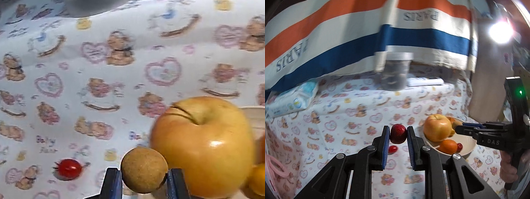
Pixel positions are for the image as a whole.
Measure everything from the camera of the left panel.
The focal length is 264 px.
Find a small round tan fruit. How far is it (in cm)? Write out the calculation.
Position in the image: (144, 170)
Edges: (135, 193), (150, 148)
Span in pixels = sqrt((150 - 135)^2 + (193 - 148)^2) = 47 px
True span ≈ 2.2 cm
Distance = focal length * true span / span in pixels = 264 * 2.2 / 47 = 12.4 cm
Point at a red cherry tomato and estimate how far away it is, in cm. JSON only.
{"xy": [69, 168], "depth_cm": 27.1}
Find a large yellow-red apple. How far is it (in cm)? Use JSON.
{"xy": [204, 147], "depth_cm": 18.2}
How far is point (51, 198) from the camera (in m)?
0.263
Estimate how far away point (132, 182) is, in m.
0.115
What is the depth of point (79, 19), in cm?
24.6
